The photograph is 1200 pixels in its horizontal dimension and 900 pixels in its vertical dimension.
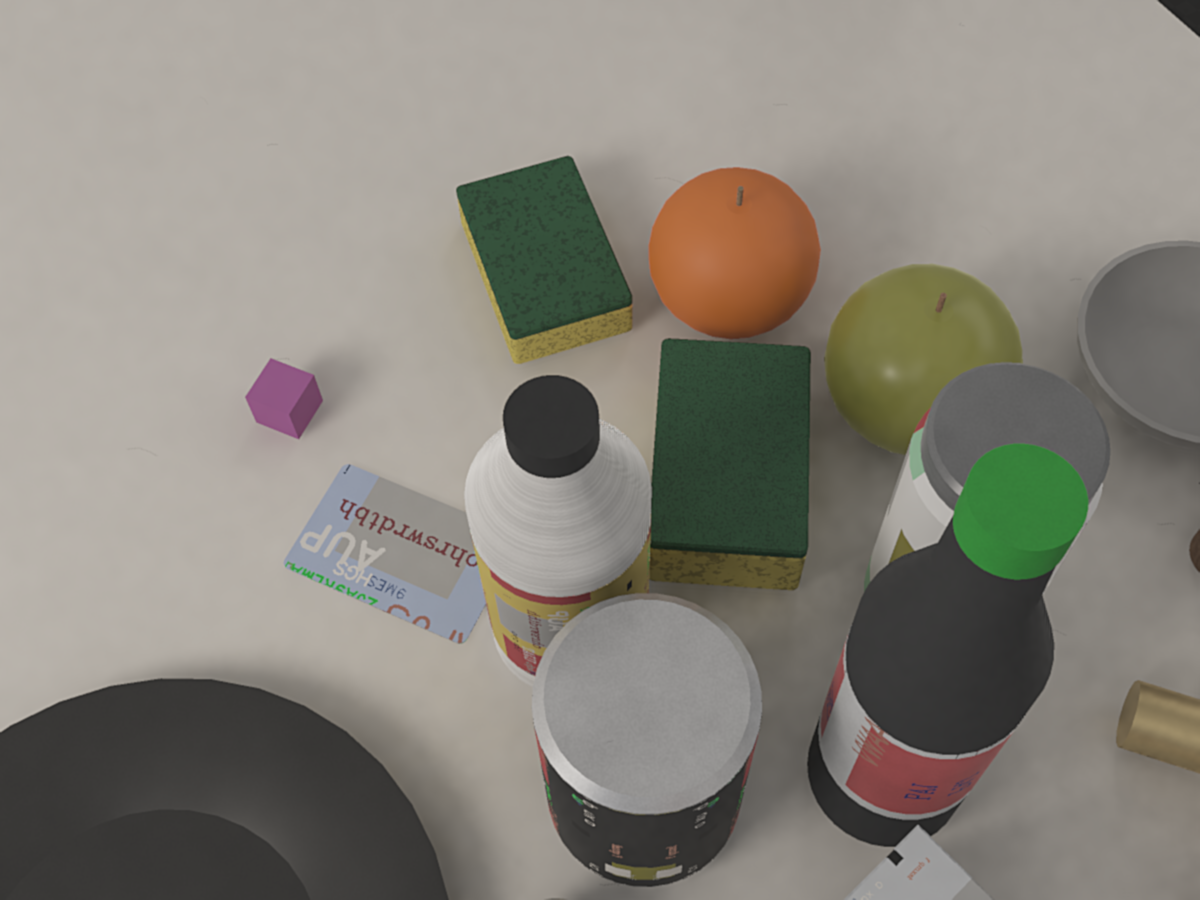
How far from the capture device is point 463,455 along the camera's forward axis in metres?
0.635

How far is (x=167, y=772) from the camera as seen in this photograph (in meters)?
0.560

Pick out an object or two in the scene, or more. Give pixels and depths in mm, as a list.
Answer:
- sponge (544, 259): 652 mm
- cube (284, 398): 625 mm

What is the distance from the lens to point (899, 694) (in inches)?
16.92

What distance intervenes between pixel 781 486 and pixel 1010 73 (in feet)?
0.949

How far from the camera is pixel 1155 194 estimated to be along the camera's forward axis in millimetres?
697

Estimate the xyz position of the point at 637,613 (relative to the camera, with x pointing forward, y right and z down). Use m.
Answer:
(0.479, 0.012, 0.054)

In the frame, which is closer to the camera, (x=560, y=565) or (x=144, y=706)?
(x=560, y=565)

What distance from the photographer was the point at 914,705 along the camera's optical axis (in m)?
0.428

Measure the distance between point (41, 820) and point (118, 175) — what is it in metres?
0.320

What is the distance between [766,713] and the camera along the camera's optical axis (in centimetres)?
57.6

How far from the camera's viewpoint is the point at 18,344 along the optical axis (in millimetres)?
667

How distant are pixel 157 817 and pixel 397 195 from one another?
0.310 m

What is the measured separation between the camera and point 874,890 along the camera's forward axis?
0.472 meters

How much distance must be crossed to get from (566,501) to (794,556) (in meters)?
0.139

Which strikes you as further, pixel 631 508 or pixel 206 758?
pixel 206 758

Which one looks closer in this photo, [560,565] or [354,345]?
[560,565]

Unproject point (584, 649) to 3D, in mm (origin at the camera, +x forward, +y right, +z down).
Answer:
(474, -5, 65)
